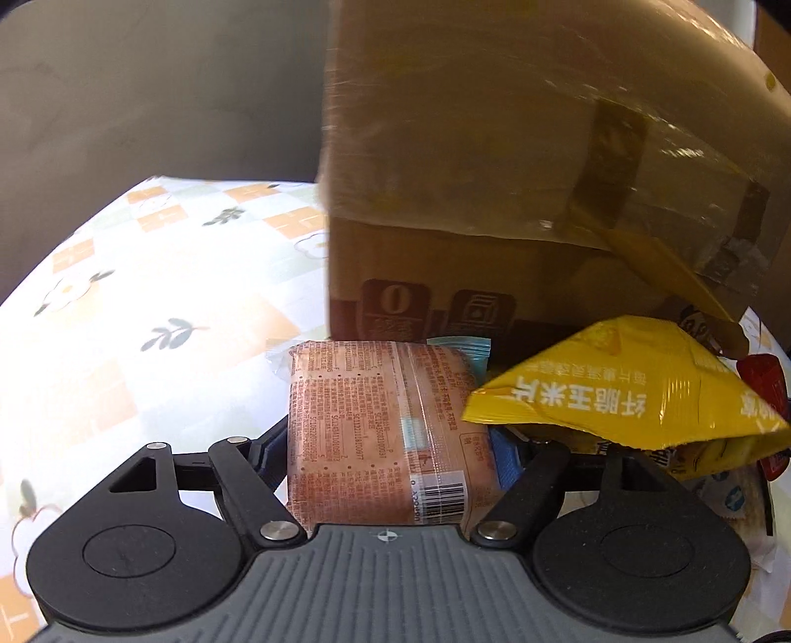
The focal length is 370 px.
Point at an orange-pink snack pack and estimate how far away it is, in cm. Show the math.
Pixel: (375, 436)
Edge pixels: (288, 433), (488, 438)
Size in the image = sqrt((488 - 288)**2 + (438 - 433)**2) = 200 px
Real size ~ 6.7 cm
Depth = focal length * real size / size in the image = 370 * 6.7 / 200 = 12.4 cm
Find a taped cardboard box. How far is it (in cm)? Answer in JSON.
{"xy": [494, 173], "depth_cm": 13.8}
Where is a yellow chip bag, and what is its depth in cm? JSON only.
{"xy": [627, 386], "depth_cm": 10.6}
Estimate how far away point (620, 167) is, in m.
0.128
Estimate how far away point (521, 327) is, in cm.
19.8
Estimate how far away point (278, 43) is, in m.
0.837
